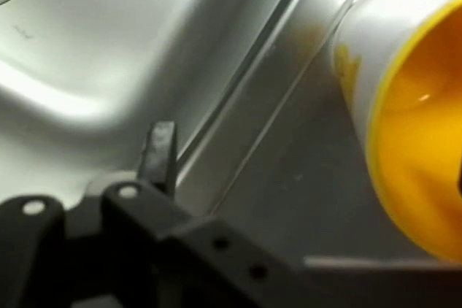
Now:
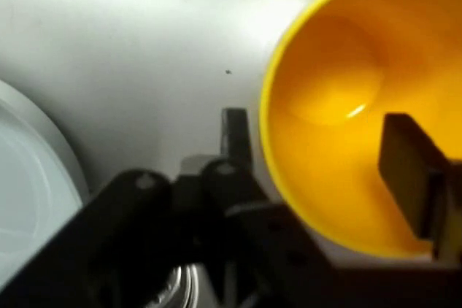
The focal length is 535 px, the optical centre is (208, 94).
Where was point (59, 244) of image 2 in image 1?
on the gripper
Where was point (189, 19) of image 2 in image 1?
out of view
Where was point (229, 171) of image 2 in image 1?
on the gripper
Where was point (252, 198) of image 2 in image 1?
on the gripper
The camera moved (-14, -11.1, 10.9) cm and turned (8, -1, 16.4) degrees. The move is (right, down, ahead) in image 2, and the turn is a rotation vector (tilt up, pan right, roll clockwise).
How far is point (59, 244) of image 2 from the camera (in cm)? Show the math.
In image 1: it moves with the camera, so can't triangulate
Estimated depth ≈ 9.8 cm
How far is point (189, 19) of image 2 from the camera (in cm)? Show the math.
In image 1: out of view, so can't triangulate
Estimated depth ≈ 26.9 cm
